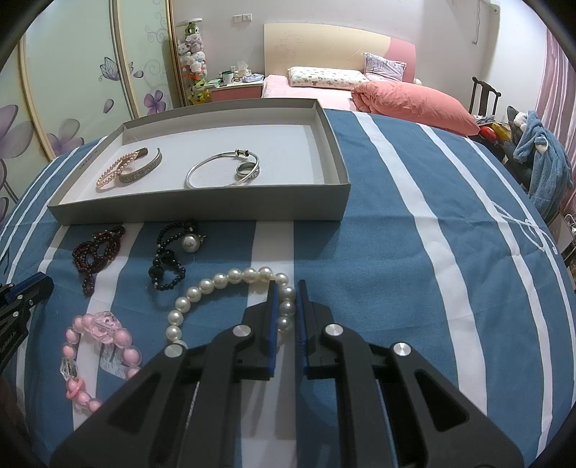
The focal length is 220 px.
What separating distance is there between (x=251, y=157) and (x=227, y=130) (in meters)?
0.09

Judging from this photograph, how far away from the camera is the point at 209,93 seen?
1.55m

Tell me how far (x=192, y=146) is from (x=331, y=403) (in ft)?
0.94

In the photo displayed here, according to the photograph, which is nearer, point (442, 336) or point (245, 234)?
point (442, 336)

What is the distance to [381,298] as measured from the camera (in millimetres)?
125

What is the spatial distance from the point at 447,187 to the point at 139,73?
6.195 feet

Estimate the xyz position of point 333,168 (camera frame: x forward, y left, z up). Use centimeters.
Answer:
(18.2, -4.0, 5.7)

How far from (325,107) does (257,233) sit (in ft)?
4.10

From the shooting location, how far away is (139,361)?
0.301 feet

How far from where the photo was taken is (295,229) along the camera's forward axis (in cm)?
16.0

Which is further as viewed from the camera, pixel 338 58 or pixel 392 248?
pixel 338 58

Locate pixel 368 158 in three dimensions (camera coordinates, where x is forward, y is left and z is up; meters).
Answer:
(0.227, -0.091, 0.086)

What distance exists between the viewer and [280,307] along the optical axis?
0.400 feet

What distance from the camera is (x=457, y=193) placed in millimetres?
196

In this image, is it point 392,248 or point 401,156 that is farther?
point 401,156

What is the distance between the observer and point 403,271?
13.6 cm

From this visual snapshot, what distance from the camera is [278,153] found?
8.85 inches
